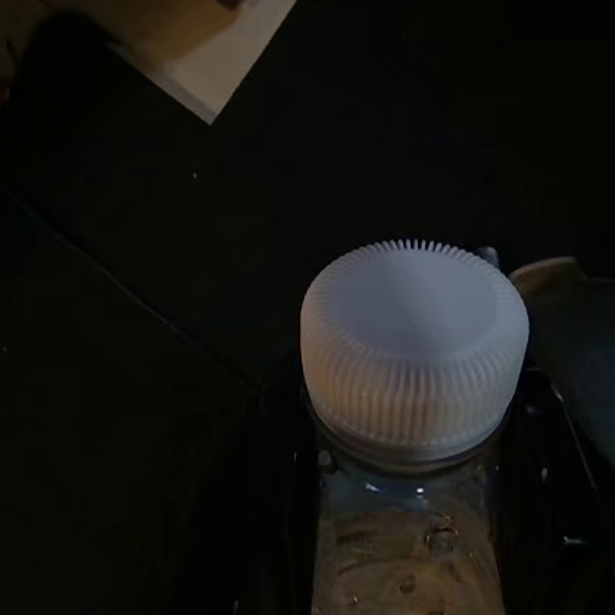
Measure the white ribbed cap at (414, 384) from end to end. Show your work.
Actual size ≈ 3.0 cm
Edge pixels: (414, 242), (414, 464)
Size in the image = 464 - 242 = 222 px
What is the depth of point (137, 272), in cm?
55.7
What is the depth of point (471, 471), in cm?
7.7
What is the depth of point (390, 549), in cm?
8.4
